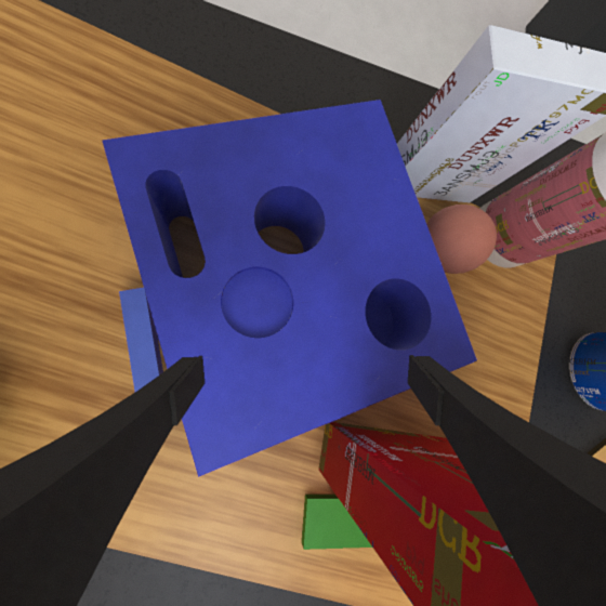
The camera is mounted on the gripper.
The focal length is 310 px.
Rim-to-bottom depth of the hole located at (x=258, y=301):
5 millimeters
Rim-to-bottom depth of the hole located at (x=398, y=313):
51 millimeters
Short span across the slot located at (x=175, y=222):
20 millimeters
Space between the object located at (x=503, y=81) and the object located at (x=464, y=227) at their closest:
22 millimeters
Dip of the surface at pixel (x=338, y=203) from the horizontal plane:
0 deg
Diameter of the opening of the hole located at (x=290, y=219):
45 millimeters
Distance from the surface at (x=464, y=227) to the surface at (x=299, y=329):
152 millimeters
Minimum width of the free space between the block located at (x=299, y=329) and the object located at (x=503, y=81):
17 millimeters
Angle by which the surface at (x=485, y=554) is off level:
90 deg
